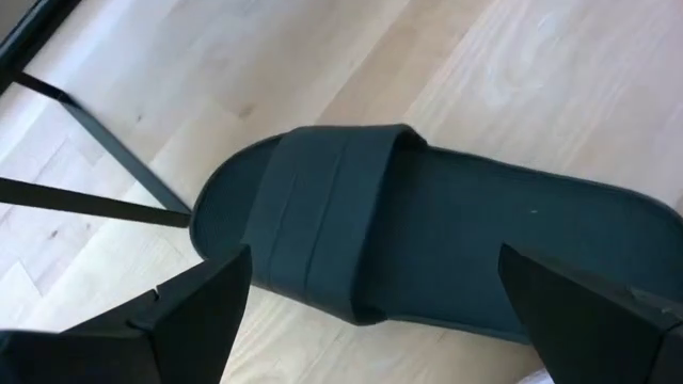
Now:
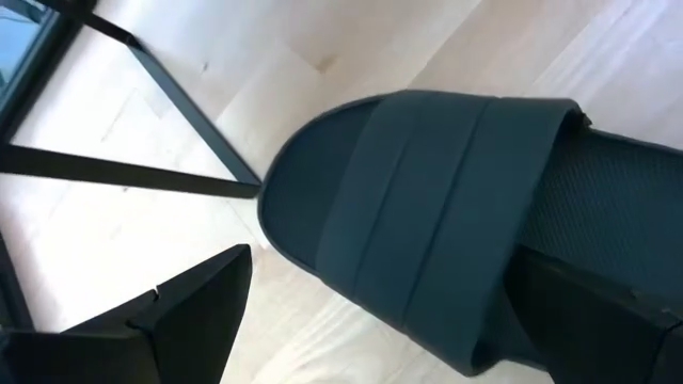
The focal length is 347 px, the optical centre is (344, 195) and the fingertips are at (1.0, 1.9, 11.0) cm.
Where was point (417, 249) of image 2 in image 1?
[310, 235]
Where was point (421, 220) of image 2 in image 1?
[311, 215]
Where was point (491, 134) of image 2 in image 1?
[353, 152]
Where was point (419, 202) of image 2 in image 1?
[310, 203]
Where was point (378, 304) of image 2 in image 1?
[286, 282]
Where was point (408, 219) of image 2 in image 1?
[303, 216]
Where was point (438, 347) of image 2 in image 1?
[330, 306]
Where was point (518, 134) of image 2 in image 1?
[370, 149]
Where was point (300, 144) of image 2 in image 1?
[224, 174]
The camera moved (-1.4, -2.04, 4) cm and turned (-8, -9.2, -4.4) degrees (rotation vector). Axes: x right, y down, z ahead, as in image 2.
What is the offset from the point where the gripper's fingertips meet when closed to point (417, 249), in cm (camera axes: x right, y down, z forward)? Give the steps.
In image 1: (310, 235)
Lens distortion: small
With the camera's turn undone = (310, 235) rotated by (8, 9.2, 4.4) degrees = (365, 186)
Disparity in y = 186 - 249 = -63 px
Pixels from centre = 186 - 195 = -9 px
Depth = (focal length · move down - pixels from centre · move ahead) / disparity = (347 · (-2.04) - (-9) · 4) / (-63) = (-707.88 - (-36)) / (-63) = -671.88 / (-63) = 10.7 cm
Right of the camera = (x - centre x) · depth / focal length = (417 - 344) · 10.7 / 347 = 2.3 cm
Down from the camera = (y - centre y) · depth / focal length = (249 - 195) · 10.7 / 347 = 1.7 cm
Offset = (right, down, depth) - fingertips = (2.3, 1.7, 10.7) - (1.0, 1.9, 11.0) = (1.3, -0.2, -0.3) cm
Between the fingers? yes
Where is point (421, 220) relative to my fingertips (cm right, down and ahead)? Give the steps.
In image 1: (311, 215)
Lens distortion: small
With the camera's turn undone = (311, 215) rotated by (8, 9.2, 4.4) degrees = (367, 166)
Disparity in x = 367 - 421 = -54 px
Pixels from centre = 367 - 344 = 23 px
Depth = (focal length · move right - pixels from centre · move ahead) / disparity = (347 · (-1.4) - 23 · 4) / (-54) = (-485.8 - 92) / (-54) = -577.8 / (-54) = 10.7 cm
Right of the camera = (x - centre x) · depth / focal length = (421 - 344) · 10.7 / 347 = 2.4 cm
Down from the camera = (y - centre y) · depth / focal length = (220 - 195) · 10.7 / 347 = 0.8 cm
Offset = (right, down, depth) - fingertips = (2.4, 0.8, 10.7) - (1.0, 1.9, 11.0) = (1.4, -1.1, -0.3) cm
Between the fingers? maybe
